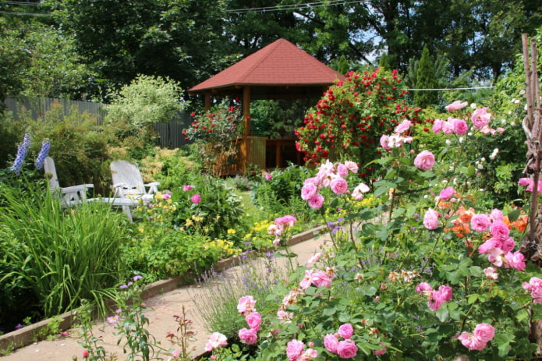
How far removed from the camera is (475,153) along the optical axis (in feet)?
21.9

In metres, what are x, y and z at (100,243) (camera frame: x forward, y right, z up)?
(3.64, -1.36, -0.50)

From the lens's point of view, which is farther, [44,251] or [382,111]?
[382,111]

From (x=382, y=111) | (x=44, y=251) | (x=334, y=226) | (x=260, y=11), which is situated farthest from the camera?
(x=260, y=11)

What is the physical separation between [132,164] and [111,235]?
4.48 m

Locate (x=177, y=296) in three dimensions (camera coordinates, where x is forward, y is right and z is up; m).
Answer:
(3.98, -0.81, -1.01)

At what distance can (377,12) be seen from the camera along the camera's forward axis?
2628cm

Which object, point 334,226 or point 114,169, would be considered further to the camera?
point 114,169

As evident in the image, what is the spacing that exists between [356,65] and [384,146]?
20.4 metres

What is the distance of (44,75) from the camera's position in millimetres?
16891

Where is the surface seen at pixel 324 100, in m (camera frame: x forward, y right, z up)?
(9.35, 1.10, 1.62)

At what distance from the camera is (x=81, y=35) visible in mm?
19766

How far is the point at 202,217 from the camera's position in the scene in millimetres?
4949

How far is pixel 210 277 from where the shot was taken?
13.6 feet

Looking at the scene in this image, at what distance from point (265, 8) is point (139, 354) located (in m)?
24.1

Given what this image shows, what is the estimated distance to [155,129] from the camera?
17.9 m

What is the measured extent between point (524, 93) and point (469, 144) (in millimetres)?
967

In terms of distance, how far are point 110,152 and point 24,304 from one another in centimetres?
599

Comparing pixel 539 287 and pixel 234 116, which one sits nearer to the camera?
pixel 539 287

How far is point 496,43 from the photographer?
2250 centimetres

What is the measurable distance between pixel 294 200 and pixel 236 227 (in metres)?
1.53

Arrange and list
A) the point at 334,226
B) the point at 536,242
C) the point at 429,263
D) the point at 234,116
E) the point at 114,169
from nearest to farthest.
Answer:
1. the point at 536,242
2. the point at 429,263
3. the point at 334,226
4. the point at 114,169
5. the point at 234,116

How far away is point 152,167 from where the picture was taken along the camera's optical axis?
10148mm
